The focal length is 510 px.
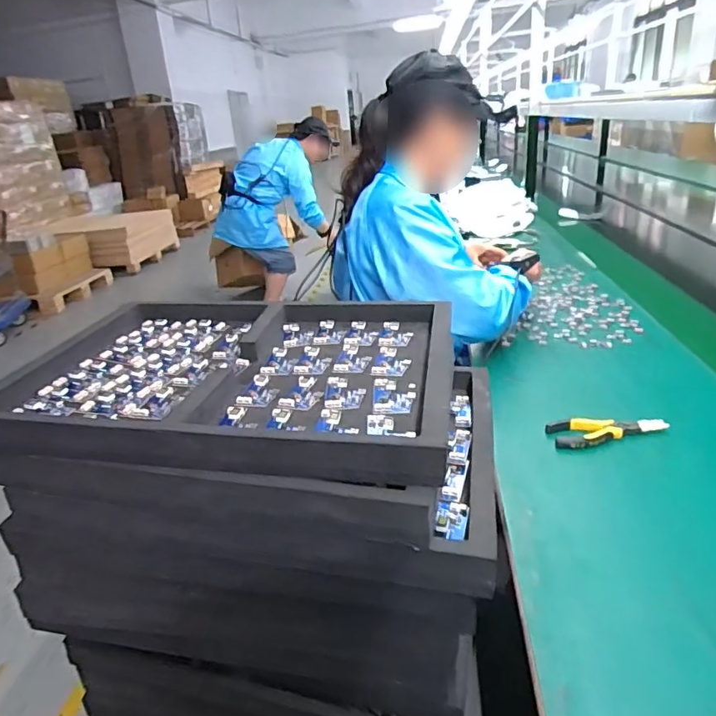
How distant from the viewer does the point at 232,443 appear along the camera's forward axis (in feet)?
1.320

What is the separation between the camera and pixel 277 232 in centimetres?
273.9

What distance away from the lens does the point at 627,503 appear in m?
0.650

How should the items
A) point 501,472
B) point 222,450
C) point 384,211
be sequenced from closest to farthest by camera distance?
point 222,450 < point 501,472 < point 384,211

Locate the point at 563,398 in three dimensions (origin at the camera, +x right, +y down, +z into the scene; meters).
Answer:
(0.322, 0.060, 0.840)

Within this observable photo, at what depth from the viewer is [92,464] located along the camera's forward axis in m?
0.431

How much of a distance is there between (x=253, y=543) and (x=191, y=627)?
14.1 centimetres

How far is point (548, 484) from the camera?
67.6 centimetres

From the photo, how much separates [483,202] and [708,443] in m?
1.474

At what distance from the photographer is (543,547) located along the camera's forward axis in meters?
0.593

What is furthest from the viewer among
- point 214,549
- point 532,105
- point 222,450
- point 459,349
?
point 532,105

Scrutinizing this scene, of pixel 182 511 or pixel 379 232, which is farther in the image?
pixel 379 232

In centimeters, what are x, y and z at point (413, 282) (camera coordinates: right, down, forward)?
(10.0, -14.0, 94.7)

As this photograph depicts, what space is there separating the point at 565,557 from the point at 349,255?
661 mm

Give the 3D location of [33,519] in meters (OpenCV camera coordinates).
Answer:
(-0.298, 0.147, 0.466)

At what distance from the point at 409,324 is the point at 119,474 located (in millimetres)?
341

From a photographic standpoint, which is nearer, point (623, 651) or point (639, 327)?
point (623, 651)

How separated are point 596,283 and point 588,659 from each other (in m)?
1.008

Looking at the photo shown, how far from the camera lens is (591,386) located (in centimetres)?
86.3

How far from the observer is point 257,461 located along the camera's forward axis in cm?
40.4

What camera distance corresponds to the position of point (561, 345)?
1.016 metres

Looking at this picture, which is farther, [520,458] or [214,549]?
[520,458]

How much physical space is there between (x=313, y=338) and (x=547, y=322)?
680 millimetres
